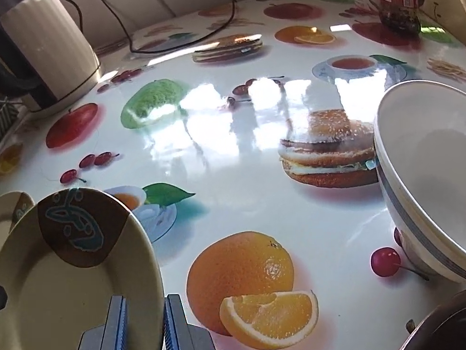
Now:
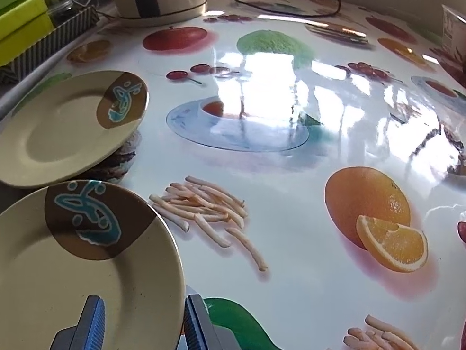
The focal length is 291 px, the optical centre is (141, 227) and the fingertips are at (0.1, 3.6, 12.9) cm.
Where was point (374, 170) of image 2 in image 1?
[250, 232]
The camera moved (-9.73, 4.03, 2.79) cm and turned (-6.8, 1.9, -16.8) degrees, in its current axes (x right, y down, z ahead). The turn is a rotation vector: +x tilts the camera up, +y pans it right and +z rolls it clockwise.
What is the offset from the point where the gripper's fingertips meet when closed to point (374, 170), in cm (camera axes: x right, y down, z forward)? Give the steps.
Same point in image 1: (250, 232)
Lens distortion: too large to triangulate
Estimated depth ≈ 14.9 cm
Right of the camera ≈ 16.0 cm
Down from the camera ≈ -3.9 cm
Offset = (right, down, depth) - fingertips = (16.0, -3.9, 14.9) - (0.1, 3.6, 12.9) = (15.9, -7.5, 2.0) cm
Is that point where the fingertips would close? no
